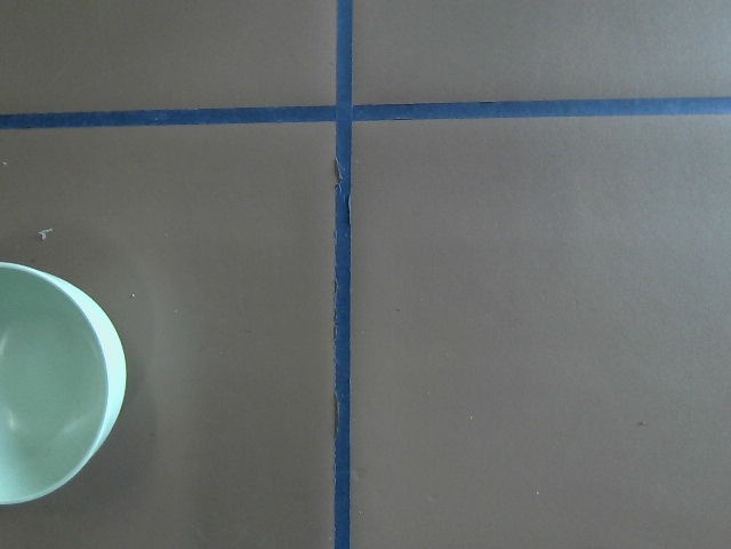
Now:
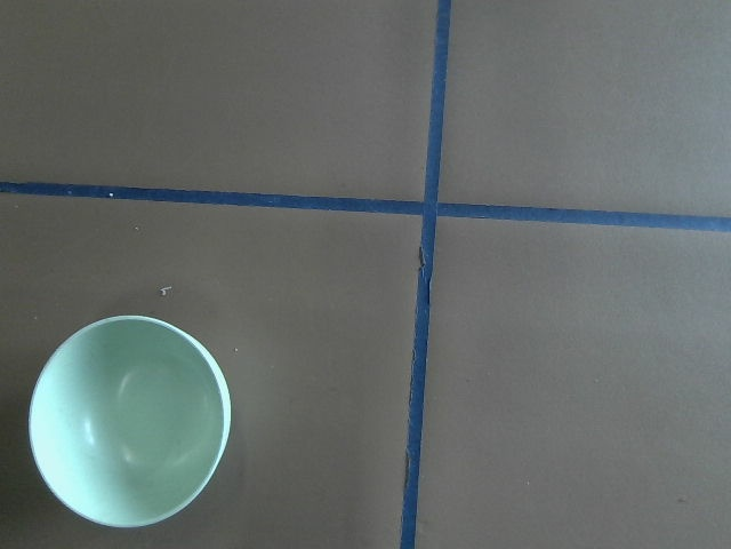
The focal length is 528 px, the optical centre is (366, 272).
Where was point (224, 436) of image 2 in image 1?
[114, 392]
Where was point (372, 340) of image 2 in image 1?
[288, 272]
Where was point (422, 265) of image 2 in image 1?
[338, 181]
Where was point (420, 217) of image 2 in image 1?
[333, 124]
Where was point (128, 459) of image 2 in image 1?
[15, 427]
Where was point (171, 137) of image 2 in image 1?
[33, 50]
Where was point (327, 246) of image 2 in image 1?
[226, 167]
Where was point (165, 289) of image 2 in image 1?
[44, 232]
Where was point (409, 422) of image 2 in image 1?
[335, 361]
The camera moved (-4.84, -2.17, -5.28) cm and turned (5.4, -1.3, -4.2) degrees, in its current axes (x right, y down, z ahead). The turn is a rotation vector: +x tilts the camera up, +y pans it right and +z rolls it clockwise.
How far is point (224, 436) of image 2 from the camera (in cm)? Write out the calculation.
Same point in image 1: (114, 392)
Lens distortion: small
Without the rotation = (114, 392) rotated by (-5.4, 1.3, 4.2) degrees = (113, 425)
Parallax in x = 113 - 224 = -111 px
Pixels from centre = 113 - 366 = -253 px
Depth = (focal length · move right - pixels from centre · move ahead) / parallax = (528 · (-4.84) - (-253) · (-5.28)) / (-111) = (-2555.52 - 1335.84) / (-111) = -3891.36 / (-111) = 35.1 cm
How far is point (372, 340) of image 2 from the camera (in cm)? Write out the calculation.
Same point in image 1: (288, 272)
Lens distortion: small
Without the rotation = (288, 272) rotated by (-5.4, 1.3, 4.2) degrees = (298, 316)
Parallax in x = 298 - 372 = -74 px
Pixels from centre = 298 - 366 = -68 px
Depth = (focal length · move right - pixels from centre · move ahead) / parallax = (528 · (-4.84) - (-68) · (-5.28)) / (-74) = (-2555.52 - 359.04) / (-74) = -2914.56 / (-74) = 39.4 cm
